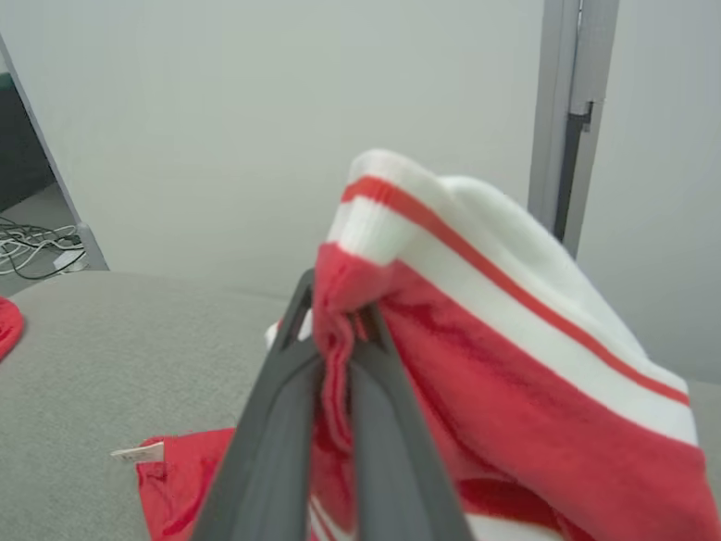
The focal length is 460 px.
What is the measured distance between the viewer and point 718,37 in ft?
1.366

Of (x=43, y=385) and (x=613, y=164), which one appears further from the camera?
(x=613, y=164)

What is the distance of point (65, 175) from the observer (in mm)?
958

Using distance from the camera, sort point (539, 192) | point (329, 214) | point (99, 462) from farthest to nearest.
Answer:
1. point (329, 214)
2. point (539, 192)
3. point (99, 462)

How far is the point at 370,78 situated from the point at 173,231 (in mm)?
544

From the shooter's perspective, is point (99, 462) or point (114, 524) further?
point (99, 462)

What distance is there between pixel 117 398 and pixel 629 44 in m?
0.580

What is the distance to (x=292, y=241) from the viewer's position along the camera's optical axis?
2.567 ft

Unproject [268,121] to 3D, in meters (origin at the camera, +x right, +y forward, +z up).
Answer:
(-0.139, 0.670, 0.225)

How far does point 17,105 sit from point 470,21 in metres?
1.941

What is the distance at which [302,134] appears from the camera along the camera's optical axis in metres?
0.660

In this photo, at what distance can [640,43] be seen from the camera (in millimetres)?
444

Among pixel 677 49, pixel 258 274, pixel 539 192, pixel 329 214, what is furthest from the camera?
pixel 258 274

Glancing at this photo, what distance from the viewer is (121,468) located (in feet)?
1.015

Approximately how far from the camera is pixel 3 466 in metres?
0.320

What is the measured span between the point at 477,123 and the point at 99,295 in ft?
1.656

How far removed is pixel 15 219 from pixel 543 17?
1880mm

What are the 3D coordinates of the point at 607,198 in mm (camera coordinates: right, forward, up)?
(288, 537, 84)

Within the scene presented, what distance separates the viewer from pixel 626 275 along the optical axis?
22.72 inches

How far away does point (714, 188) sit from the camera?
48.5 centimetres

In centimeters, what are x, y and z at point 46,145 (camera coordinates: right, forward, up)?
(-67.8, 92.4, 26.9)

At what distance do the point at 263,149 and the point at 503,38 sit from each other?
38.1 centimetres
